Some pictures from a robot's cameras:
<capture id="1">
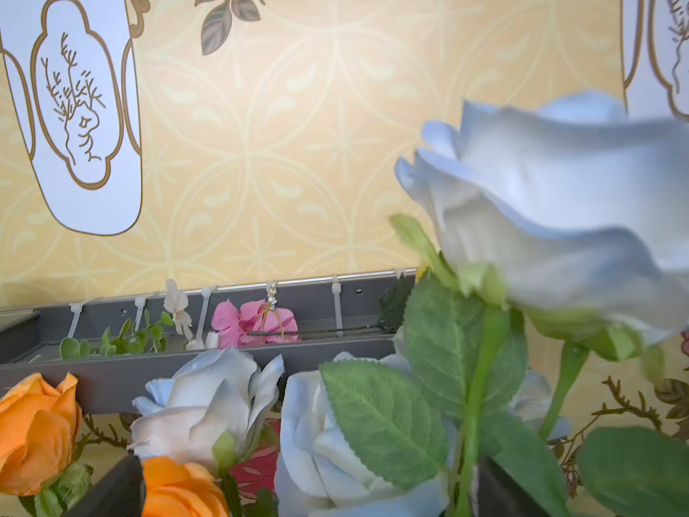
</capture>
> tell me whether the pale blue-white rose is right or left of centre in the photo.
left
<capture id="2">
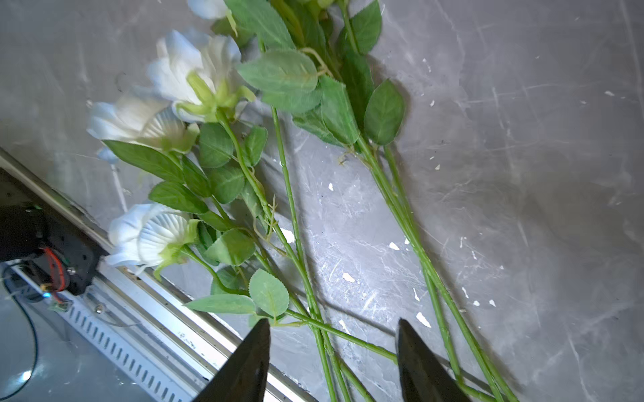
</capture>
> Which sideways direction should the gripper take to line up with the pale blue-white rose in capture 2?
left
